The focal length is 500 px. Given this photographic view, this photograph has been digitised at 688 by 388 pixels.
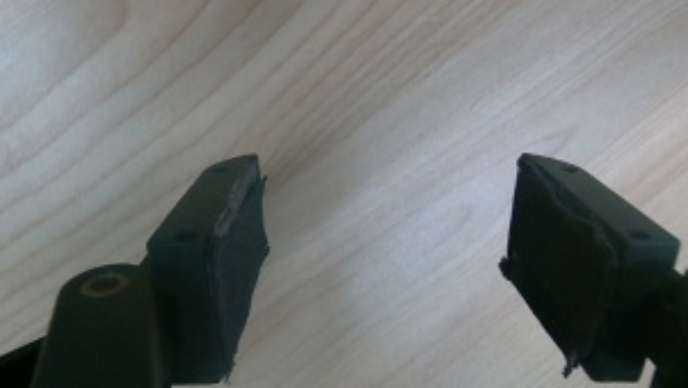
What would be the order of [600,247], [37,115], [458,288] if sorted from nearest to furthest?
[600,247]
[37,115]
[458,288]

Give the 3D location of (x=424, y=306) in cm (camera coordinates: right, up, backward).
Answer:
(3.0, -4.2, -18.1)

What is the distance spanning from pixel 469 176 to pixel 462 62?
4.1cm

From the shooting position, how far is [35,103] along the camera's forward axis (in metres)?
0.16

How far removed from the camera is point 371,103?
17.6 cm

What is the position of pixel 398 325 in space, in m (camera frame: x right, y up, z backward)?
(0.020, -0.048, -0.180)

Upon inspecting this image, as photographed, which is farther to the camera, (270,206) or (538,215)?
(270,206)

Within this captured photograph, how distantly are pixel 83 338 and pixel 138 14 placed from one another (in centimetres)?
13.1

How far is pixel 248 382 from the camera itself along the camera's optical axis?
174mm

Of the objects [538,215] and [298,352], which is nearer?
[538,215]

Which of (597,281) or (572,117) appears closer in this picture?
(597,281)

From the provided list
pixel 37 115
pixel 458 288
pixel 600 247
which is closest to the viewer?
pixel 600 247

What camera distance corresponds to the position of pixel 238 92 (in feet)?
0.56

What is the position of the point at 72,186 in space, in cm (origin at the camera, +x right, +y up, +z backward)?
(-8.9, 0.3, -16.3)

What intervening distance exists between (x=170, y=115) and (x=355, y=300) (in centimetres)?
9.0

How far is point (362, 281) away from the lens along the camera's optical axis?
0.18 meters

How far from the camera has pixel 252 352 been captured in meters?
0.17

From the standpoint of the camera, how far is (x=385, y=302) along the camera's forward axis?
0.18 m

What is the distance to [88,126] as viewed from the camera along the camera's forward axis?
0.16 meters

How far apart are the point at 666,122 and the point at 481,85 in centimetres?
7.8

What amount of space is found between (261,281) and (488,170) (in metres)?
0.09

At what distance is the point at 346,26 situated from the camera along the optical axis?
0.569ft

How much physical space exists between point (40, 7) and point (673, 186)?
237 millimetres
